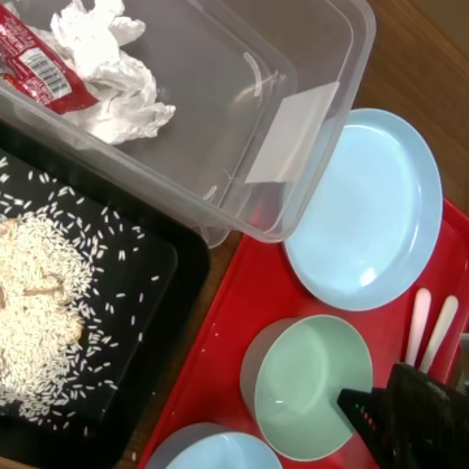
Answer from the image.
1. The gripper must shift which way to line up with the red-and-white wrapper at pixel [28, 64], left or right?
left
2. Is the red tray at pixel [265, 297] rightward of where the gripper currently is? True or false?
true
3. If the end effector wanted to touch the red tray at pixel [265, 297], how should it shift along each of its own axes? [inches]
2.9 inches right, then 5.6 inches down, then 9.6 inches forward
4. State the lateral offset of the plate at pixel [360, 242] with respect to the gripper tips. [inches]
6.8 inches right
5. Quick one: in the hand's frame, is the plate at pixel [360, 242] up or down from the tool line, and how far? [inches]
4.5 inches down
